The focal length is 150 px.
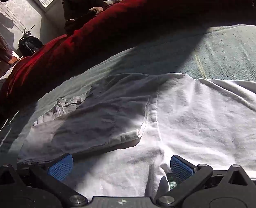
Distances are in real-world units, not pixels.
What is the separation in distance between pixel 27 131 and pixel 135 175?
0.501 meters

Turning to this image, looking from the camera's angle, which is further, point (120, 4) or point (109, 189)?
point (120, 4)

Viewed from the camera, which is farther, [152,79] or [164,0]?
[164,0]

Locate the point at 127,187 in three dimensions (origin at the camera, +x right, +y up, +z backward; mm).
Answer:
(0, -102, -166)

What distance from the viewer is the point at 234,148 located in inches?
5.22

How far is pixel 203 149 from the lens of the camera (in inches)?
5.97

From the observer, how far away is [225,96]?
0.182 m

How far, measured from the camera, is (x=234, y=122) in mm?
152

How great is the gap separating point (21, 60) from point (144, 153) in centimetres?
152.9

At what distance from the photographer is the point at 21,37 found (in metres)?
1.563

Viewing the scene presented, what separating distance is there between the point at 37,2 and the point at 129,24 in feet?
8.322

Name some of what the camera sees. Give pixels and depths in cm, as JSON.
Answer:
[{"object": "shirt", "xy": [209, 122], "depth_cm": 17.1}]

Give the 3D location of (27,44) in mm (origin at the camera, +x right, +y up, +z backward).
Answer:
(-1240, 787, -1500)

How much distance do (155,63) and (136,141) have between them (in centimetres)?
18.0

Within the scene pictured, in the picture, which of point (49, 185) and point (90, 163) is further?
point (90, 163)

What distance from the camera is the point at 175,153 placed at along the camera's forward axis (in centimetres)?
16.2

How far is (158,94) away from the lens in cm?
24.4

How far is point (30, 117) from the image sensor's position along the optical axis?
55.3 cm
